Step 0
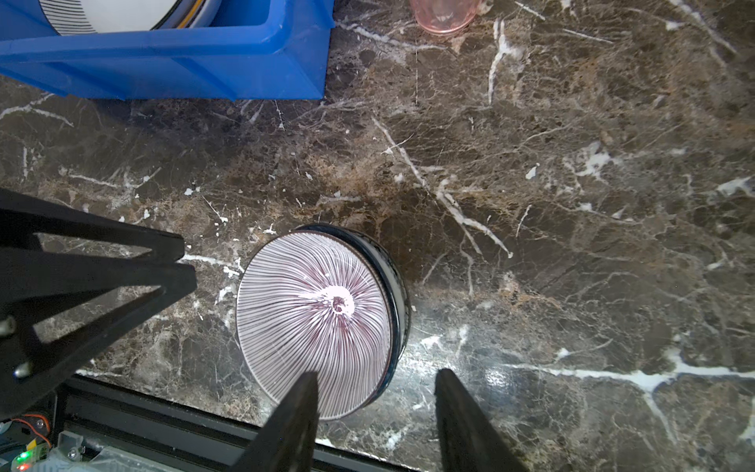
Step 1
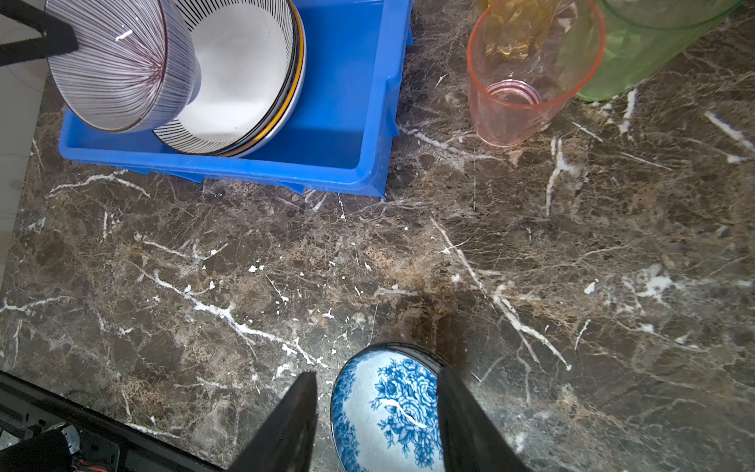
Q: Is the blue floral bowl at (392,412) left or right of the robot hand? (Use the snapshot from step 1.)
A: Right.
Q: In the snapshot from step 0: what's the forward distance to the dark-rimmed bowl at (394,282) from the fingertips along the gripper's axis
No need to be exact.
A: Around 7 centimetres to go.
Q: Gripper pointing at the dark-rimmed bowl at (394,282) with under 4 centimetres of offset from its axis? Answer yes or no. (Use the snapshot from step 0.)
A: Yes
